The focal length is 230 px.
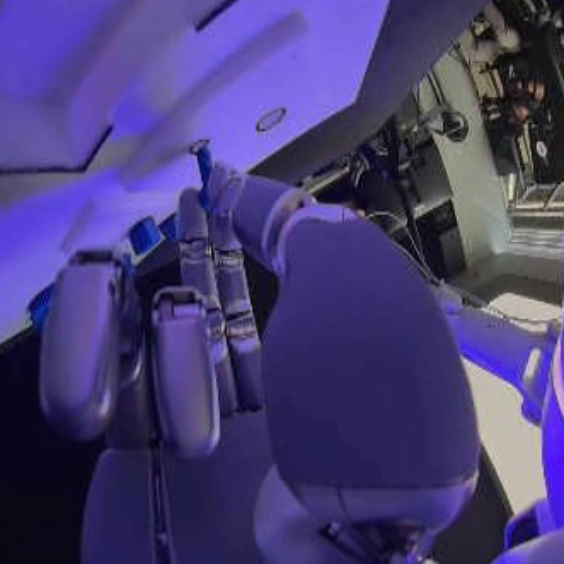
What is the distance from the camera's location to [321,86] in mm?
136

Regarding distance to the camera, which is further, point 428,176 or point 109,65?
point 428,176

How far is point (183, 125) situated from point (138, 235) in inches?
3.80

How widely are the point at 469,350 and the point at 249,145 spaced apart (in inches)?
19.87

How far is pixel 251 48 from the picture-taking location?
2.76 inches

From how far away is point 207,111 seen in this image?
0.09 metres

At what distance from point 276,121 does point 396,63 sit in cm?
12.9

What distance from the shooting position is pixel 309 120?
190 millimetres

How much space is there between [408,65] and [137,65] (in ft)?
0.82

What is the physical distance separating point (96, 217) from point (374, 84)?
25.4cm

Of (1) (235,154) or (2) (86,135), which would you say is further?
(1) (235,154)

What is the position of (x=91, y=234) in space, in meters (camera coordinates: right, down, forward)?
(-0.123, -0.024, 0.116)

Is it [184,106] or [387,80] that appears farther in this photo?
[387,80]

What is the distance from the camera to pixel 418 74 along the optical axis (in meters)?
0.21

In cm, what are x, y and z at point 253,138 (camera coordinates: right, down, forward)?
(-2.1, -8.4, 15.5)

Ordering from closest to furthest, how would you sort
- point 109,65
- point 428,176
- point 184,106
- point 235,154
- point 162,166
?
point 109,65 → point 184,106 → point 162,166 → point 235,154 → point 428,176

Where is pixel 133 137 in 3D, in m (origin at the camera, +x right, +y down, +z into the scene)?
(-0.062, -0.048, 0.077)

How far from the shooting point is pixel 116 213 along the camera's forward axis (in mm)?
122

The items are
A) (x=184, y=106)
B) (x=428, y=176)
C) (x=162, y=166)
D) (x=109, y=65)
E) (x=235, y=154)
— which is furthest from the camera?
(x=428, y=176)

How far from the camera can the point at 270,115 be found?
132mm

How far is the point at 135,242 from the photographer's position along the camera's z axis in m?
0.16

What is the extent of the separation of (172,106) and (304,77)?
0.260 feet

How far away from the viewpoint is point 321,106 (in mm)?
173
